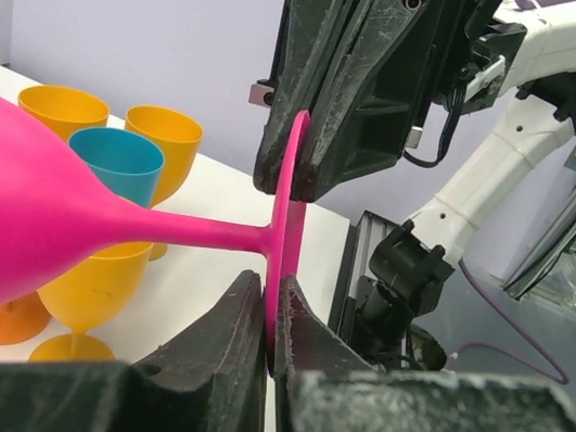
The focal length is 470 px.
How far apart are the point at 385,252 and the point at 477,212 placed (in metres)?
0.108

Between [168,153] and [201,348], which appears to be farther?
[168,153]

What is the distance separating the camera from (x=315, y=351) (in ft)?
0.276

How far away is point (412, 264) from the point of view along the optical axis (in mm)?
516

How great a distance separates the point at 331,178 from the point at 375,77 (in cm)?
4.1

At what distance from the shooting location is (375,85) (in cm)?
16.8

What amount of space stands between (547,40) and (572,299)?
702 millimetres

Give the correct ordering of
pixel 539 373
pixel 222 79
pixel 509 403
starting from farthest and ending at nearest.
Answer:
pixel 222 79
pixel 539 373
pixel 509 403

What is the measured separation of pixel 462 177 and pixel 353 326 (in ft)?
0.739

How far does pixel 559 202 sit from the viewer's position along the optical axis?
0.789 metres

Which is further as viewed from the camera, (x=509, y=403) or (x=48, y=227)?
(x=48, y=227)

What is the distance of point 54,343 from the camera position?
43.2cm

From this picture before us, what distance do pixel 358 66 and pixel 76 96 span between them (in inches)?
17.39

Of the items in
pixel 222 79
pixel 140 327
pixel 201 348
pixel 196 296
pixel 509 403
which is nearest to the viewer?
pixel 509 403

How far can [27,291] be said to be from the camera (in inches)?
5.30

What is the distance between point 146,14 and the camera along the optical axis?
0.793m

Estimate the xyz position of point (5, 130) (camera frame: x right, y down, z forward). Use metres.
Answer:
(-0.075, -0.023, 0.125)

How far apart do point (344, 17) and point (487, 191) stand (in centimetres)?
39.2

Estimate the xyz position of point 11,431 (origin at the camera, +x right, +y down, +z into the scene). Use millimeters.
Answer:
(-19, 15, 31)

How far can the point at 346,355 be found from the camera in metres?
0.081

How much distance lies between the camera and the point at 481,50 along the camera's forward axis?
0.286 m

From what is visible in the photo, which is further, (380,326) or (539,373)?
(539,373)

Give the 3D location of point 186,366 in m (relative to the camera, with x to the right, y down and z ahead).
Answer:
(-0.016, 0.024, 0.075)
